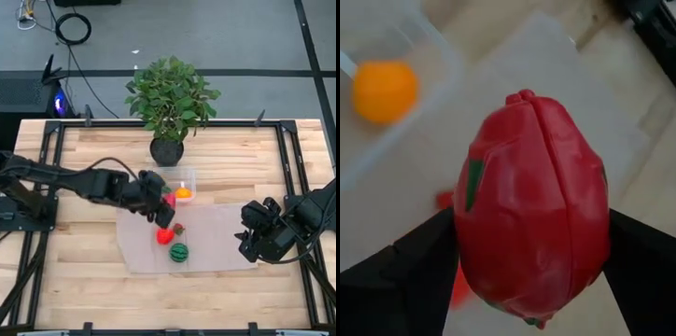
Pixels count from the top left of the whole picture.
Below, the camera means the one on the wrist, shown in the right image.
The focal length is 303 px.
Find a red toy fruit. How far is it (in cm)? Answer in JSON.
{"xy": [532, 203], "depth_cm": 7.4}
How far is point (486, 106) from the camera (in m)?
0.327
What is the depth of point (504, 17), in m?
0.360
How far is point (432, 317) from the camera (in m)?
0.077
